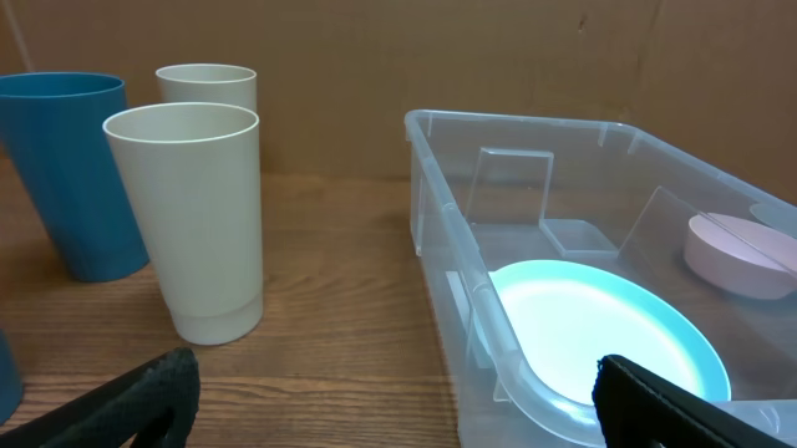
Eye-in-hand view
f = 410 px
<question>For the fingertips to meet the separate blue cup near (56, 105), what sideways, vertical and forward/back shift is required, in mm?</question>
<answer>Left 239 millimeters, up 25 millimeters, forward 215 millimeters.</answer>
<question>Relative distance to fingertips: is the container near (541, 188) or the white cup near (183, 143) closer?</question>
<answer>The white cup.</answer>
